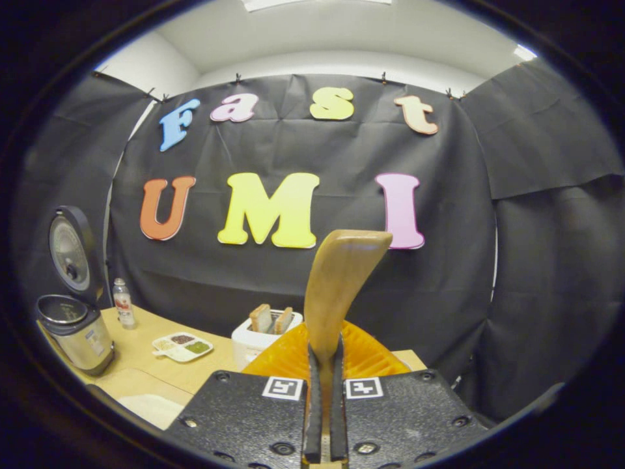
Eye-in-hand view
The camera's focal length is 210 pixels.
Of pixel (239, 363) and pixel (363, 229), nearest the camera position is pixel (239, 363).
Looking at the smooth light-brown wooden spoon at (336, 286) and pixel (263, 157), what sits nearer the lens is the smooth light-brown wooden spoon at (336, 286).
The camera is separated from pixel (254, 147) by 0.779m.
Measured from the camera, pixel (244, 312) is 0.688m away.
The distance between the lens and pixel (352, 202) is 0.733m.
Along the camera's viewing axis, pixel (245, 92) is 0.814m out.
